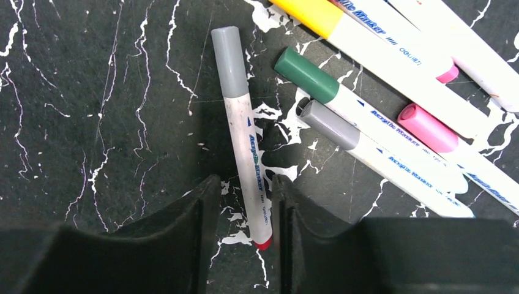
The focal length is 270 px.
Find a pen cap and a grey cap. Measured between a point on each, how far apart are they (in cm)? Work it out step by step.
Pen cap: pixel (294, 67), depth ~ 11.8 cm
Grey cap: pixel (226, 42), depth ~ 11.4 cm
Gap across the image ~ 3.1 cm
Depth gap = 11.8 - 11.4 = 0.4 cm
Total distance = sqrt(gap across the image**2 + depth gap**2) = sqrt(3.1**2 + 0.4**2) = 3.1 cm
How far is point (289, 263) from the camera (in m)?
0.086
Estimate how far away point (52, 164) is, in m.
0.149
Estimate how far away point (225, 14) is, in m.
0.119
